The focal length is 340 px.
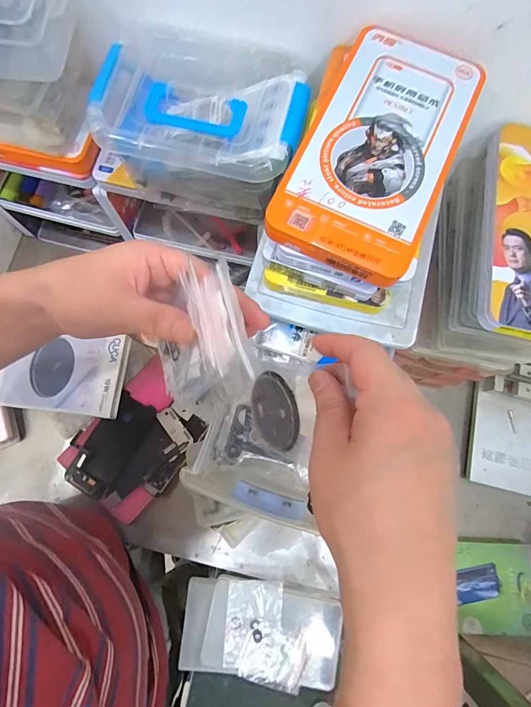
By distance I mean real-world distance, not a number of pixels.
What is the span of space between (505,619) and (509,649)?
8.6cm

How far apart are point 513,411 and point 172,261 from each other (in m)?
0.526

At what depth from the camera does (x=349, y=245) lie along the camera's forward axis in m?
0.227

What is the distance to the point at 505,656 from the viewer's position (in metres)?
0.471

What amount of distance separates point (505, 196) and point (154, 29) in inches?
13.18

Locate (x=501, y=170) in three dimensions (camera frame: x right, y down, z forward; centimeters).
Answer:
(20.2, -15.7, 29.3)

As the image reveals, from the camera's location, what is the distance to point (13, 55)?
0.275 m

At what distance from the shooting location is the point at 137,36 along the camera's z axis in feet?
1.011

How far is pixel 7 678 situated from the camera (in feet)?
0.671

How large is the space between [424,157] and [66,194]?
0.455 metres

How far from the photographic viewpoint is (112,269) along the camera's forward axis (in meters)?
0.226

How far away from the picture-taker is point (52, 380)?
0.462 m

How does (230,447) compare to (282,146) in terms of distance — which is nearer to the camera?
(282,146)

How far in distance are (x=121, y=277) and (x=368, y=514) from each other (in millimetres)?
200

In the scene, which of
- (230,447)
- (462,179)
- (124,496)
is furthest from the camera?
(124,496)

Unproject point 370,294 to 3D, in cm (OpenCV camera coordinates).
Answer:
(8.1, -4.6, 26.6)

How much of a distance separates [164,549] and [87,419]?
0.709 ft

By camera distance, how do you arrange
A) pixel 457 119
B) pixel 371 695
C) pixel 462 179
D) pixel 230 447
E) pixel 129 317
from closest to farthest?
pixel 371 695
pixel 129 317
pixel 457 119
pixel 230 447
pixel 462 179

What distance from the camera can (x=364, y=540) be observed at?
0.142 meters

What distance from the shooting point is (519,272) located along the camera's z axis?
0.276 m

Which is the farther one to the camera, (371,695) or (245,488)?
(245,488)

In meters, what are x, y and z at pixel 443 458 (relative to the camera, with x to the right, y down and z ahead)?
(0.077, 0.045, 0.147)
